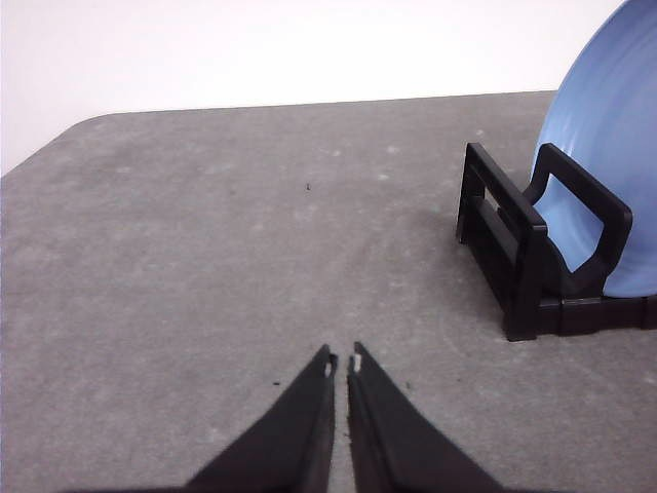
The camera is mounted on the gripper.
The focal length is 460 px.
* **closer: the spot at pixel (156, 57) or the spot at pixel (587, 46):** spot at pixel (587, 46)
* **point-to-point distance the spot at pixel (587, 46)–the spot at pixel (395, 394) (cm):** 34.2
* **the spot at pixel (395, 394) vs the spot at pixel (197, 243) closest:** spot at pixel (395, 394)
